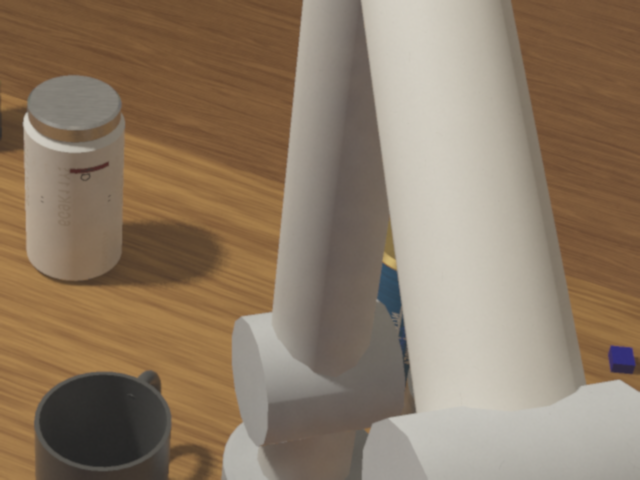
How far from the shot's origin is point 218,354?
121.4cm

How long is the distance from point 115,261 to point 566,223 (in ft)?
5.752

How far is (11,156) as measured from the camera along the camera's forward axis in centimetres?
137.4

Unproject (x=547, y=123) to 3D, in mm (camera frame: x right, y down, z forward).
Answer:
(446, -229, 3151)

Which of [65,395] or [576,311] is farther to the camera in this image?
[576,311]

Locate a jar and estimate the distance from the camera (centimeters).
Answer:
[74,177], 118.8 centimeters

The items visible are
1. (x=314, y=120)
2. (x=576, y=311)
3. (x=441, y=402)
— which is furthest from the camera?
(x=576, y=311)

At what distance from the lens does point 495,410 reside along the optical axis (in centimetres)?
56.5

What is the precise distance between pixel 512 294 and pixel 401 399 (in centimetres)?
43.9

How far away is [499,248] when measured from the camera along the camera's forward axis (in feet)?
1.966

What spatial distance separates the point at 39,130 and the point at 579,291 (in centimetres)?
45.6

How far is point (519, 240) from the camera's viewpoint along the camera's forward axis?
1.977 feet

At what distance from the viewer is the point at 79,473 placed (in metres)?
0.992

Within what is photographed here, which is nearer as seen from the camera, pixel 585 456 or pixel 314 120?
pixel 585 456

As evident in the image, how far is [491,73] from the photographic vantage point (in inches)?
25.37

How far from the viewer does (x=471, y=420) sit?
557 mm

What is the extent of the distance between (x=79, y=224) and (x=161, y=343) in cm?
11.0

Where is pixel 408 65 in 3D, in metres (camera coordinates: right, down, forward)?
(0.036, -0.071, 0.651)

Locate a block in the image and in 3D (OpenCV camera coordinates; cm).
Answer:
(621,360), at (23.3, 9.3, 123.9)
